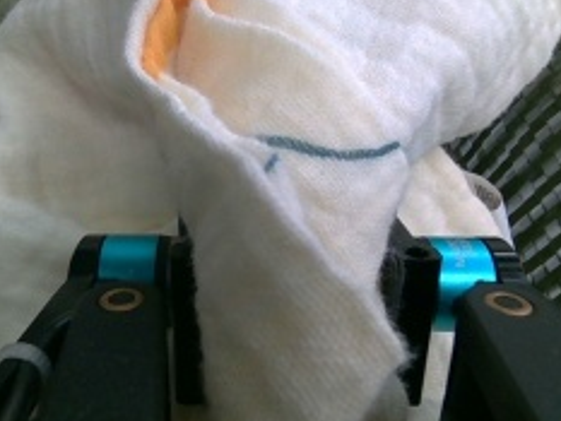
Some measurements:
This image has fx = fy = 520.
> Which is nearer in depth, pixel x=331, y=417 or pixel x=530, y=138?
pixel x=331, y=417
> What's the camera depth reading for pixel x=314, y=347 (cm)?
6.8 cm
> distance pixel x=331, y=417 and pixel x=314, y=347
Report lengths in cm.
1.0 cm
